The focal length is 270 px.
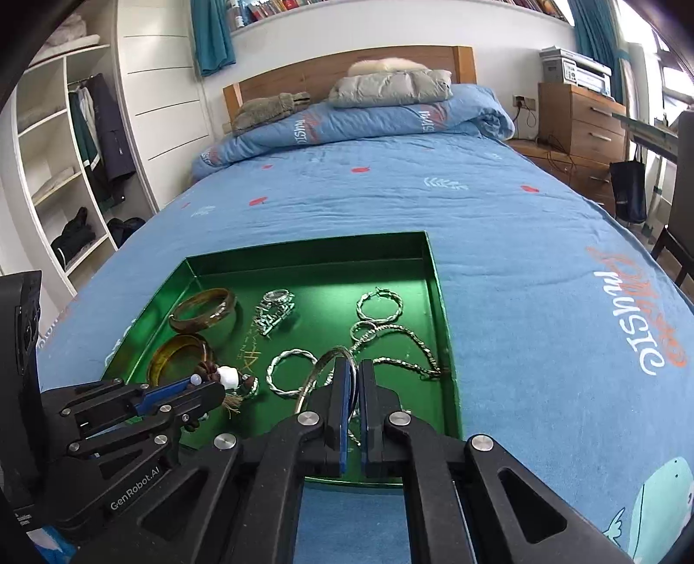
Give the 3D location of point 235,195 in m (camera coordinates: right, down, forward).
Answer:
(-0.306, -0.264, 0.616)

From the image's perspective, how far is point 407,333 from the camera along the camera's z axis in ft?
0.66

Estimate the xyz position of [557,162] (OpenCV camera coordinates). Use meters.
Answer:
(1.068, -0.696, 0.960)

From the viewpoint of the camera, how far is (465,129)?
91.8 cm

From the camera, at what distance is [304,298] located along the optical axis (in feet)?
0.82

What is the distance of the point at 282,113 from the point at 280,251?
3.654 ft

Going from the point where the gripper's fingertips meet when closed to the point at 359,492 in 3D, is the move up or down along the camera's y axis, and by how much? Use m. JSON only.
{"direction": "down", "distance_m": 0.071}

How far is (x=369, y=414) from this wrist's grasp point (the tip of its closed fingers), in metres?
0.05

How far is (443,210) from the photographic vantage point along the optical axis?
14.59 inches

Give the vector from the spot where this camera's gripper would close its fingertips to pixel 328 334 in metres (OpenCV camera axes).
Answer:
(-0.021, -0.006, 0.083)

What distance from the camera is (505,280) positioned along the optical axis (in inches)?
9.08

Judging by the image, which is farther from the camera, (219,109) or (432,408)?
(219,109)

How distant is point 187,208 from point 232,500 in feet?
2.69

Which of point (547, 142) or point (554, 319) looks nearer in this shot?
point (554, 319)

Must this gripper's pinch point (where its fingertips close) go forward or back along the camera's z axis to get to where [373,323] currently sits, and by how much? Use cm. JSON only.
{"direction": "forward", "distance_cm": 7.9}

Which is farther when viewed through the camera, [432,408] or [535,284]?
[535,284]

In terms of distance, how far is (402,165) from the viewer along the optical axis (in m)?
0.59

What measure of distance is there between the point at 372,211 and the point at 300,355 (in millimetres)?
273

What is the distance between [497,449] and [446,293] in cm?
18.2

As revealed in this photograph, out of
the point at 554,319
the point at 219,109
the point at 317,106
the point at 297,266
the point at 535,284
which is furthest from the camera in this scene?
the point at 219,109

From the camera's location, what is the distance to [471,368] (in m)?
0.17

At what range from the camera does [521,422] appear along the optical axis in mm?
130

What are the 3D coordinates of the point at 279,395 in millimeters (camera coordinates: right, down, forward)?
(-52, 70, 174)

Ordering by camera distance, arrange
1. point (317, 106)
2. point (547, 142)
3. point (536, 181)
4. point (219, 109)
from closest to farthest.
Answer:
point (536, 181), point (317, 106), point (547, 142), point (219, 109)

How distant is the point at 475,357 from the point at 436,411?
0.05 meters

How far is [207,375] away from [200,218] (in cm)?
51.8

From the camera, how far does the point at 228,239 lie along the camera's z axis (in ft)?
1.30
